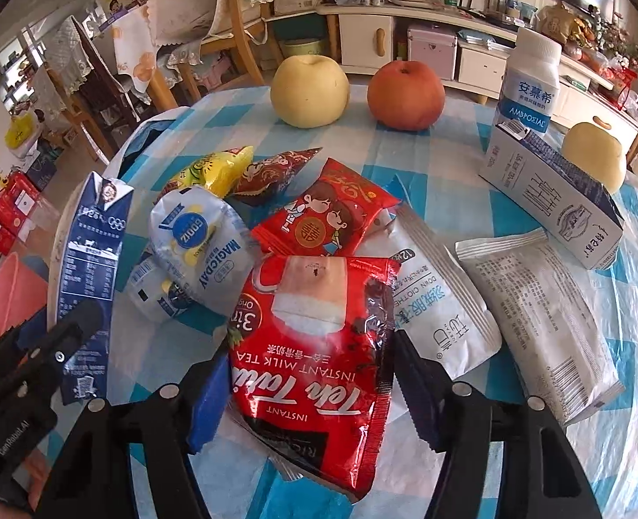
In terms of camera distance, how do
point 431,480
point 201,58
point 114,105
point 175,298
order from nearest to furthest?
point 431,480 < point 175,298 < point 114,105 < point 201,58

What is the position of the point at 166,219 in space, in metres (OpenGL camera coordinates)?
(-0.095, 0.026, -0.150)

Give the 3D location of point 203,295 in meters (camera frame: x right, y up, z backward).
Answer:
(-0.067, -0.021, -0.147)

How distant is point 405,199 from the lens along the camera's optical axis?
0.560 feet

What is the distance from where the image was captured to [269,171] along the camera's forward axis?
6.53 inches

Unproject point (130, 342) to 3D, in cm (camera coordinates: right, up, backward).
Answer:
(-14.8, -6.4, -16.8)

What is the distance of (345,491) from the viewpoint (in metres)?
0.08

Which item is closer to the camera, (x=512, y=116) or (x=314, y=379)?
(x=314, y=379)

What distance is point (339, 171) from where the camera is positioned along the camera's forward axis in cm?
15.9

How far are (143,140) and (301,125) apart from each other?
258mm

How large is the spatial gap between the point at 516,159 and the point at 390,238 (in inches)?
5.16

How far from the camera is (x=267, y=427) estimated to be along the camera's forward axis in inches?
3.62

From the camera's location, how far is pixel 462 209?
0.19 metres

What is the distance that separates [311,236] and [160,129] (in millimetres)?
373

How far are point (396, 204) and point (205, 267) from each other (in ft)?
0.38

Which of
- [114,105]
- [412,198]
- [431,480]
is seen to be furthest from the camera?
[114,105]

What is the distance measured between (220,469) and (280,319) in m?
0.11

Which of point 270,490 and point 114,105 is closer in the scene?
point 270,490

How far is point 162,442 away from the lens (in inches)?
1.94

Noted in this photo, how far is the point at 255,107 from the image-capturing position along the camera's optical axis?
31.2cm

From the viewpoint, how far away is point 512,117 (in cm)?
16.3

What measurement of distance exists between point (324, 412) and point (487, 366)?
10.5cm

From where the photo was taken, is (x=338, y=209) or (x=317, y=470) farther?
(x=338, y=209)
